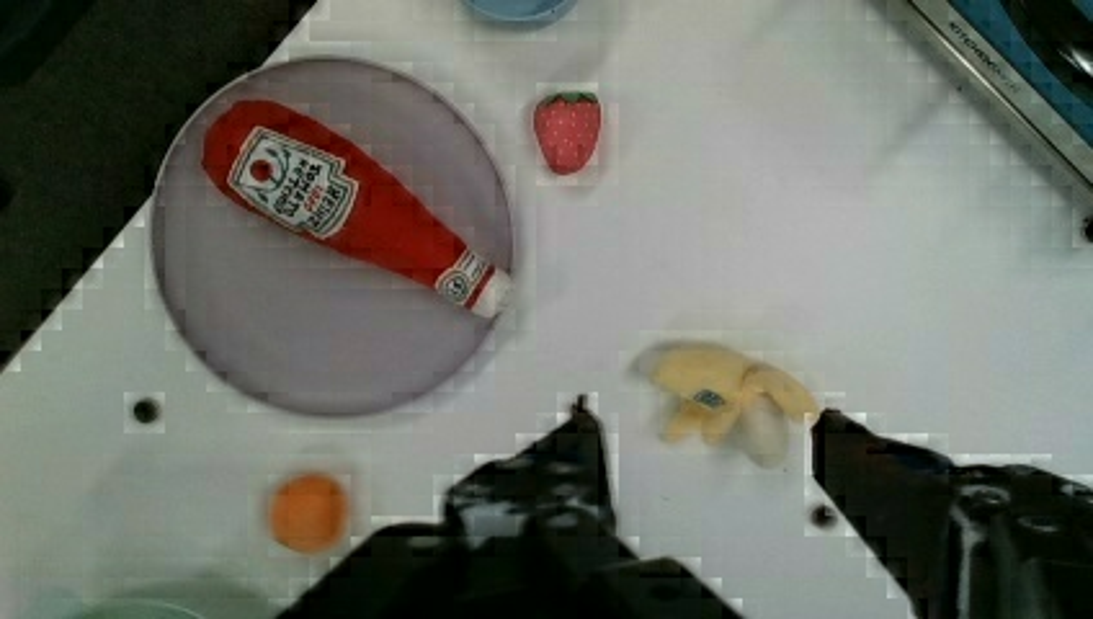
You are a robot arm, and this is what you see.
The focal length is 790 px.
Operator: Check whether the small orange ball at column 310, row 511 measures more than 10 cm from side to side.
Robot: no
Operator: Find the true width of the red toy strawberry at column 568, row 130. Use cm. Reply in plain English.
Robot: About 4.4 cm.
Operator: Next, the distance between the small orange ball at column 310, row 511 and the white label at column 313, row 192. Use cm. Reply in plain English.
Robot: That's roughly 22.3 cm.
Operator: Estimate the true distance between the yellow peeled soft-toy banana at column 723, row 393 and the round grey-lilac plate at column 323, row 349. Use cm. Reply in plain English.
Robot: Around 29.0 cm.
